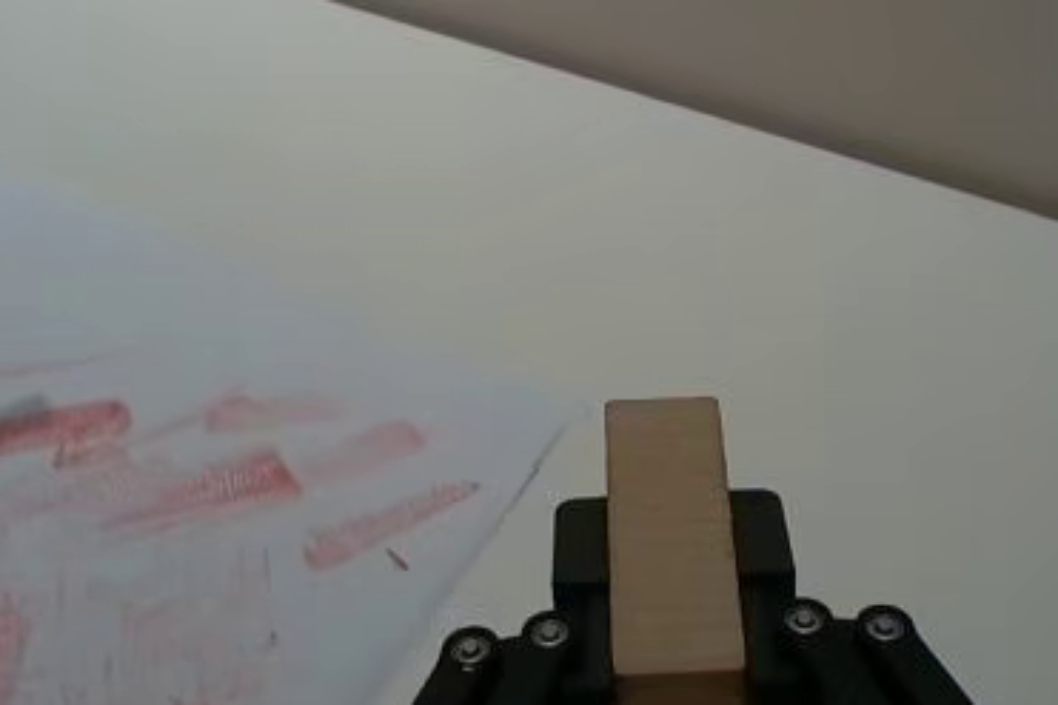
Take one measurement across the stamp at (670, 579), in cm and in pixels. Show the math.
Actual span ≈ 1.7 cm
Edges: (609, 583), (737, 576)
Span in the image = √((737 − 609)² + (583 − 576)²) = 128 px
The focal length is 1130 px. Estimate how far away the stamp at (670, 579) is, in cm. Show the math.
Depth = focal length × actual span / span in the image = 1130 × 1.7 / 128 = 15.0 cm
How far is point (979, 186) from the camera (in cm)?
39.5
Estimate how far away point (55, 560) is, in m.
0.241
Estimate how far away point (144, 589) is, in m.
0.236
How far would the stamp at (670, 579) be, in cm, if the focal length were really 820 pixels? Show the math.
Depth = focal length × actual span / span in the image = 820 × 1.7 / 128 = 10.9 cm
